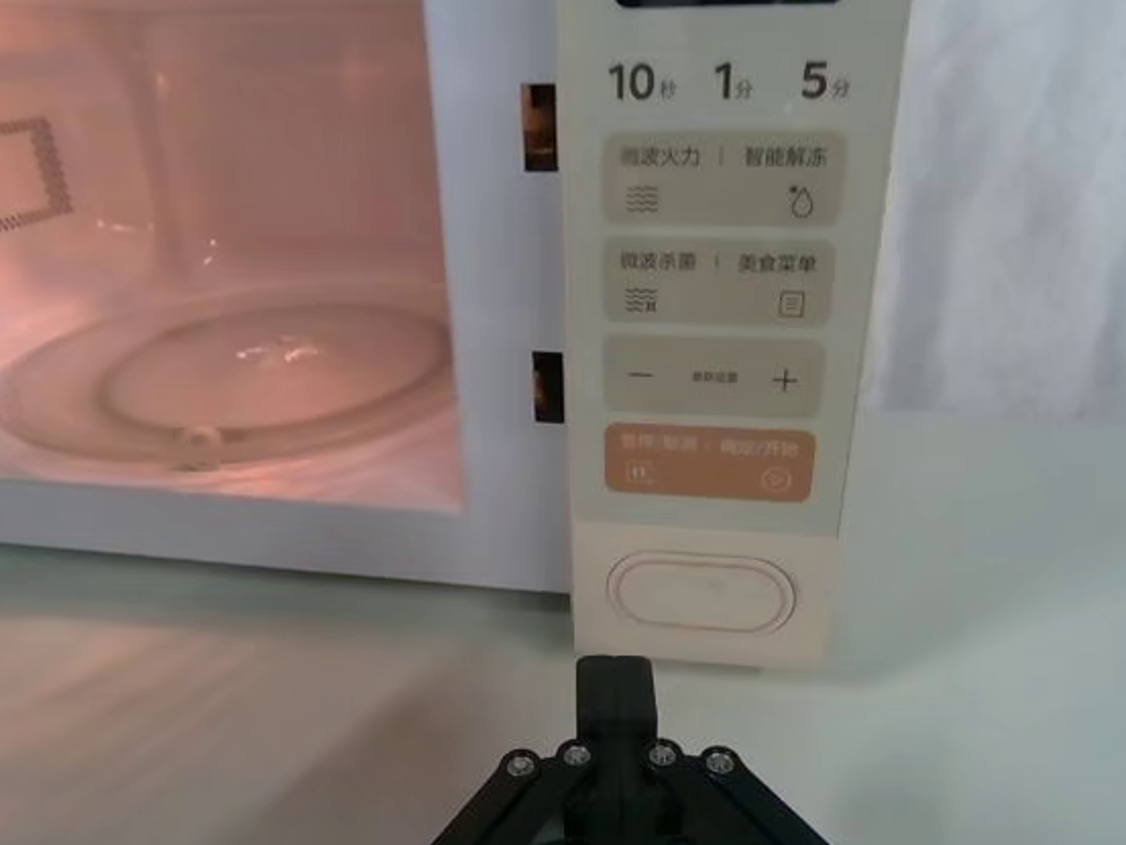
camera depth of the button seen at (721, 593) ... 24 cm
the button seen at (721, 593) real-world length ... 6 cm
